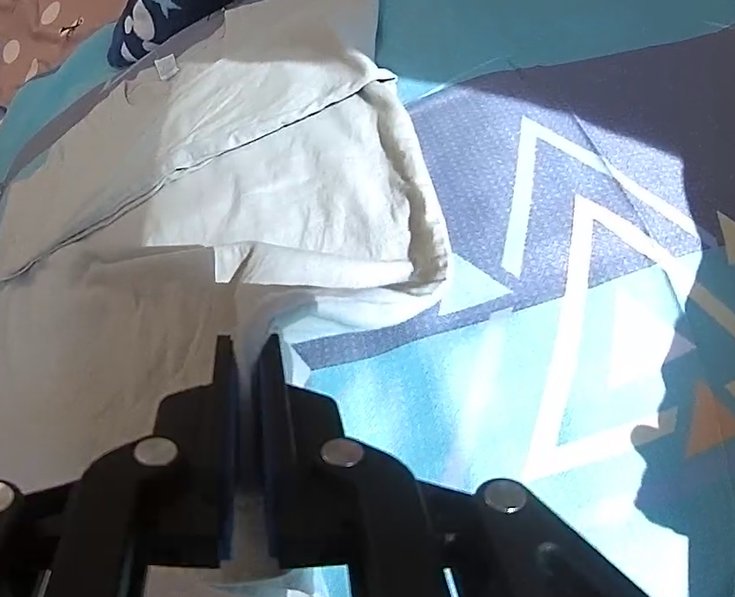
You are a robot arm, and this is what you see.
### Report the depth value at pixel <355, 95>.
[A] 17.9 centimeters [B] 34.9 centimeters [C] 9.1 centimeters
B

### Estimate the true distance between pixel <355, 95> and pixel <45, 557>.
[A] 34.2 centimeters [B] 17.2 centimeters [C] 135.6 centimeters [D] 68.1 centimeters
A

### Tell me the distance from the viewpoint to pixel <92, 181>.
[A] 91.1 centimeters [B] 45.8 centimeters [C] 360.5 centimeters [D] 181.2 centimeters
B

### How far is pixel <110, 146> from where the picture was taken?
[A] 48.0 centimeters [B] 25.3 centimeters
A

